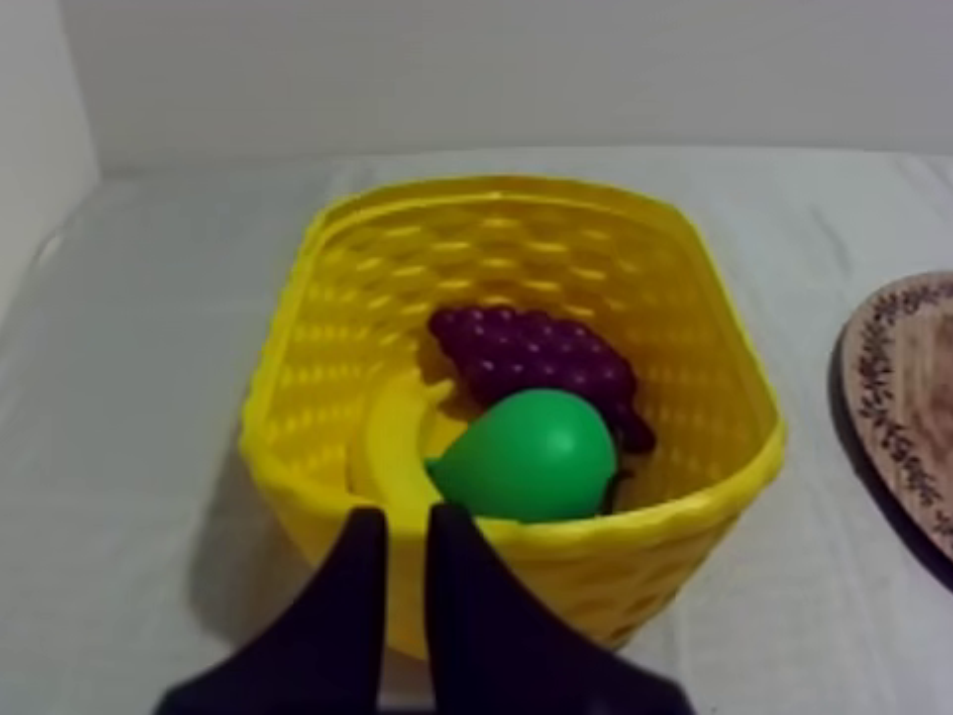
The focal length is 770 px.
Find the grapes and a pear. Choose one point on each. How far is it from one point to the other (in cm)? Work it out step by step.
Grapes: at (535, 357), depth: about 37.0 cm
Pear: at (526, 456), depth: about 30.3 cm
Difference across the image: about 4.2 cm
Depth difference = 37.0 - 30.3 = 6.7 cm
Distance = sqrt(difference across the image^2 + depth difference^2) = sqrt(4.2^2 + 6.7^2) = 7.9 cm
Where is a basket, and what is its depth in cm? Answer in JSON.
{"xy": [316, 367], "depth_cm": 34.5}
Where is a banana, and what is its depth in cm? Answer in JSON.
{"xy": [397, 436], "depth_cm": 36.7}
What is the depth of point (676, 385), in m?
0.33
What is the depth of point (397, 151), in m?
0.69
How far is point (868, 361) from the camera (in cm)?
37.2
